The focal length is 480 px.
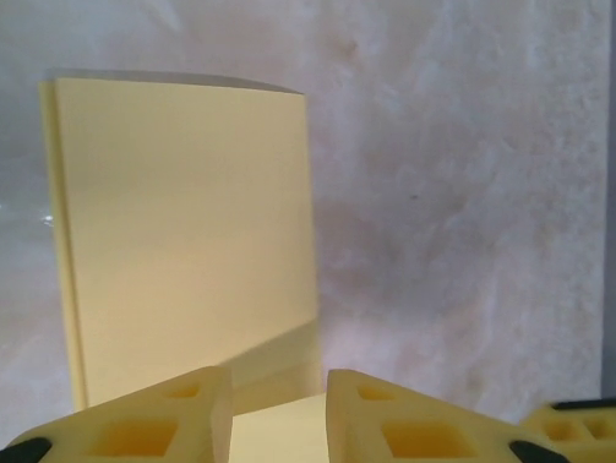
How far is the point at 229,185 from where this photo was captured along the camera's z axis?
6.37 inches

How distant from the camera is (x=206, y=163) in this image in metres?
0.15

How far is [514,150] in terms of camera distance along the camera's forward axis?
325 millimetres

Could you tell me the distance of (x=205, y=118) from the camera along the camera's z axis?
0.501ft

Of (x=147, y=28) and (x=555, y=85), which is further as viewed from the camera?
(x=555, y=85)

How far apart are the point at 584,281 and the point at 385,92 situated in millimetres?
332

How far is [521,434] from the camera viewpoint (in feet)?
0.23

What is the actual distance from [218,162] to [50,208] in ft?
0.18

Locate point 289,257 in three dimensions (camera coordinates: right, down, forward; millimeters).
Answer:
(-7, 10, 185)

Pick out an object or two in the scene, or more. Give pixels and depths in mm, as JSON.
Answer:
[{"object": "paper", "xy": [186, 237], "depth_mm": 152}]

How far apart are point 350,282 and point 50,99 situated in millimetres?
138

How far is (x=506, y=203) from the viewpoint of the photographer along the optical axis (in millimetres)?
321

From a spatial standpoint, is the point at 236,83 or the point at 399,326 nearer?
the point at 236,83

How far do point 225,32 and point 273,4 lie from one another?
0.03 metres

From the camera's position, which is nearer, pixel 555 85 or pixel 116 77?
pixel 116 77

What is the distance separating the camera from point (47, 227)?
122 mm

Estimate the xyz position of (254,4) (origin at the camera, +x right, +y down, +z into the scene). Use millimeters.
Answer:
(-19, -79, 163)

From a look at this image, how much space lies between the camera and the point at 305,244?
191mm
